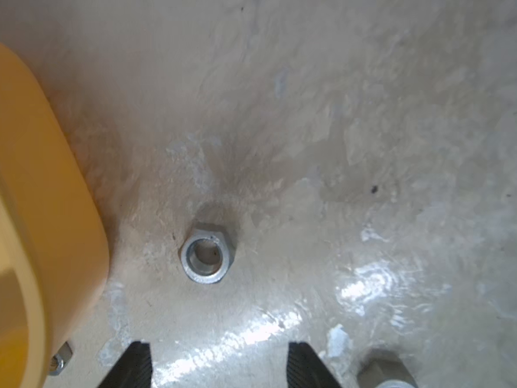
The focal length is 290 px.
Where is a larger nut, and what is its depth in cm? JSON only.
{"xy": [207, 250], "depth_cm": 15.0}
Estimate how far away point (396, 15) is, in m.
0.123
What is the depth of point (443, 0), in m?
0.120
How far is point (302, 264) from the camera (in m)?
0.144
